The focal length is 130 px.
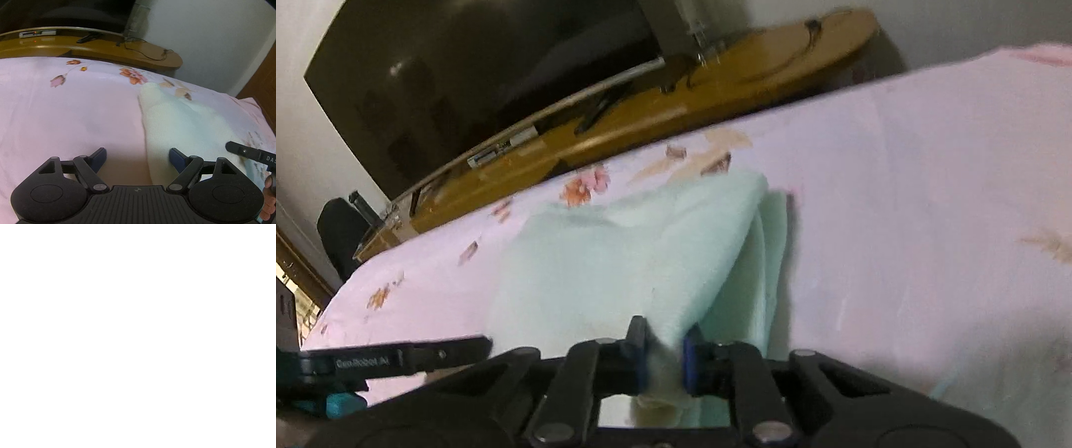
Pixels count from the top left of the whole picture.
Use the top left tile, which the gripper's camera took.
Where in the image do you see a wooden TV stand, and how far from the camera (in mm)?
[107, 50], 542 mm

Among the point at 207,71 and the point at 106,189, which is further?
the point at 207,71

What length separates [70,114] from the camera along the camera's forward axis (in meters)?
0.171

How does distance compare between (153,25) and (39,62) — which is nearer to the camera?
(39,62)

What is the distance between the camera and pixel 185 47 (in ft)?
3.032

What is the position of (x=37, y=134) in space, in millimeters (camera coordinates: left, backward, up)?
(135, -132, -19)

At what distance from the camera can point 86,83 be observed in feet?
0.739

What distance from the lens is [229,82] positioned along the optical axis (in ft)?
4.113

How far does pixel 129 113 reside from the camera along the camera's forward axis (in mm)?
215

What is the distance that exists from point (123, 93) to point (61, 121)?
0.424 ft

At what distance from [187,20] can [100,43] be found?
2.303ft

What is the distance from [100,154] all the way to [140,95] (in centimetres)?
15.3

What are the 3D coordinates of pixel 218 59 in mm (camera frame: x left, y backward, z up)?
(-788, -1010, 609)

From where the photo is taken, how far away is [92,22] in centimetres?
49.5

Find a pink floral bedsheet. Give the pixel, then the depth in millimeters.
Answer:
(69,112), 173 millimeters

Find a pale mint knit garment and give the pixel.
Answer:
(181, 124)

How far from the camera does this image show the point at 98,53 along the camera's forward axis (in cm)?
50.3

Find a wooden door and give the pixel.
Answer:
(262, 77)

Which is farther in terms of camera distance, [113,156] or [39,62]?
[39,62]

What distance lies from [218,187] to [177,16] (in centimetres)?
106.9

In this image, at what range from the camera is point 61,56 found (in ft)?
1.418
